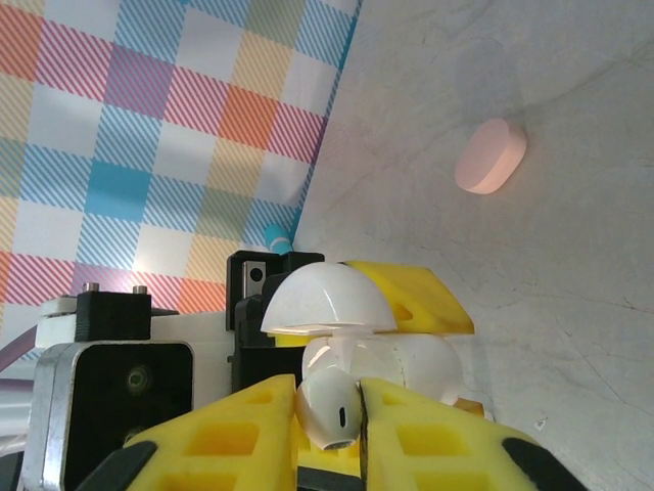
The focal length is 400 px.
The distance from the camera to the closed pink case located at x=491, y=157 comes out to 300 millimeters.
The point at x=351, y=247 appears at a camera distance of 520 millimeters.
The camera is separated from the point at x=567, y=73 by 282 millimeters.
